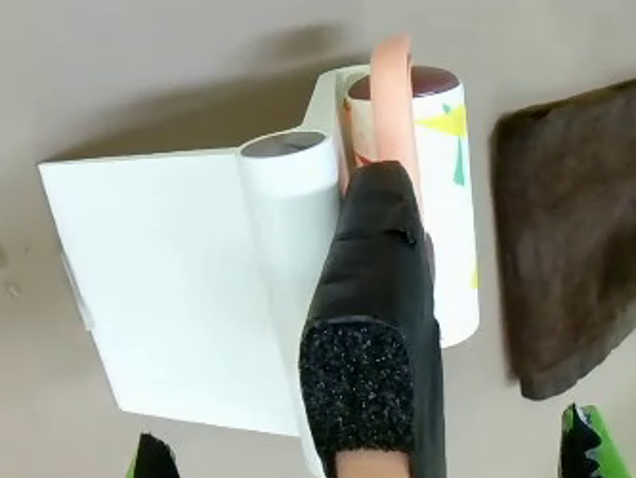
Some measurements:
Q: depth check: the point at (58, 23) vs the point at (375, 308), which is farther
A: The point at (58, 23).
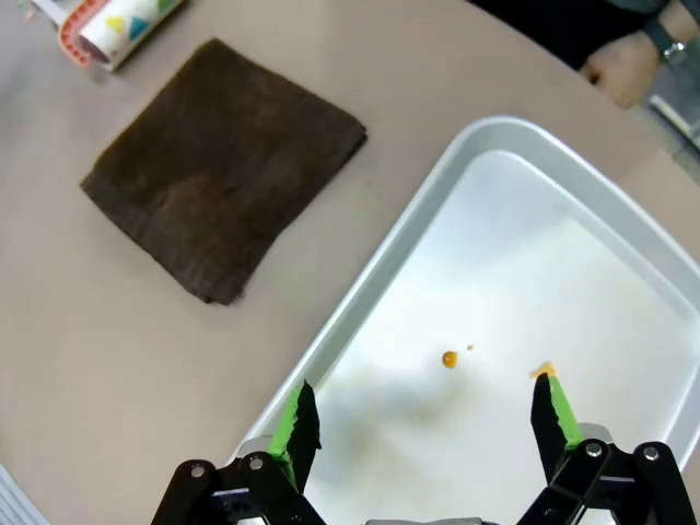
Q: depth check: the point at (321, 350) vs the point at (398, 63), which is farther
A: The point at (398, 63).
